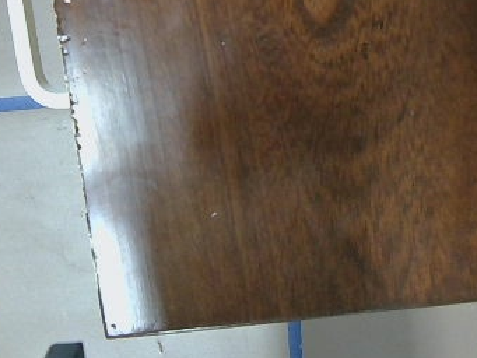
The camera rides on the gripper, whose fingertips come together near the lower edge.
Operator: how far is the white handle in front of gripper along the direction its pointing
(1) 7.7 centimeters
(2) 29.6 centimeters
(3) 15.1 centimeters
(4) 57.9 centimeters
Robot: 3
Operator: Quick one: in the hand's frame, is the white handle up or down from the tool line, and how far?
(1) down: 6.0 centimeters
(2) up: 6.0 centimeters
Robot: 2
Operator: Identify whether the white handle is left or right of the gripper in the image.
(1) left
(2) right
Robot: 1
